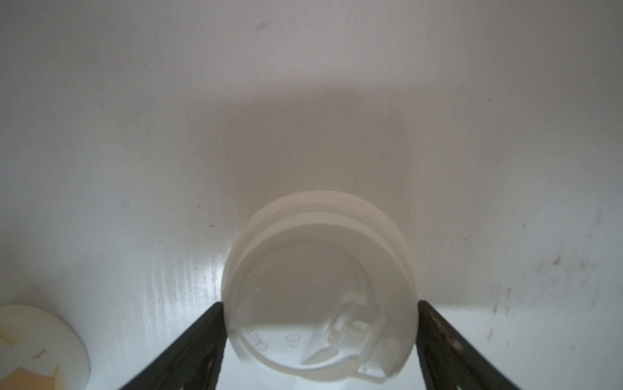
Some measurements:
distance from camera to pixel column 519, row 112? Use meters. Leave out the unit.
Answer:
0.09
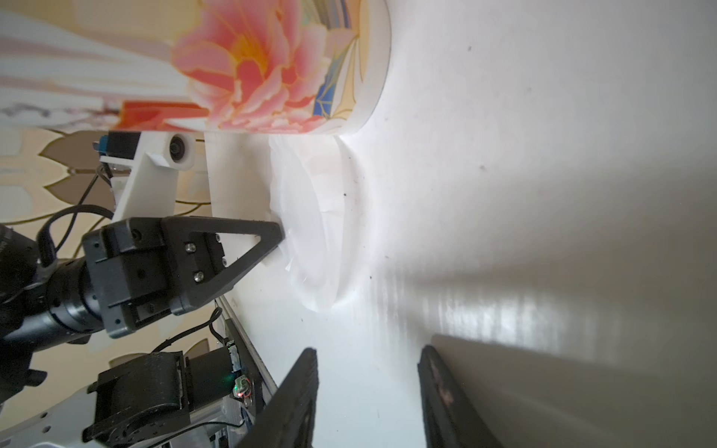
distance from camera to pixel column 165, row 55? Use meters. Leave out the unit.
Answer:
0.06
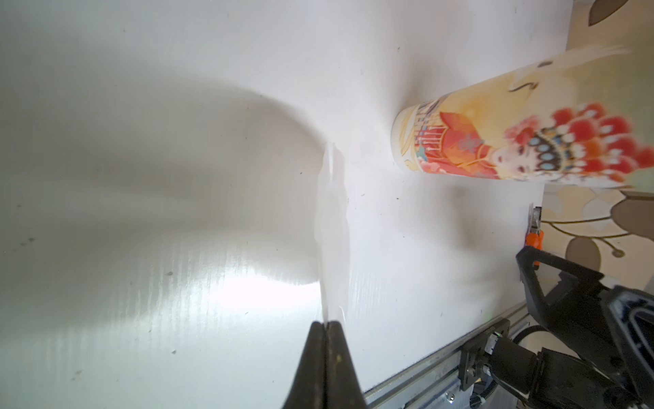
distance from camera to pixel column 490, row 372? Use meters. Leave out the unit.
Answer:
0.39
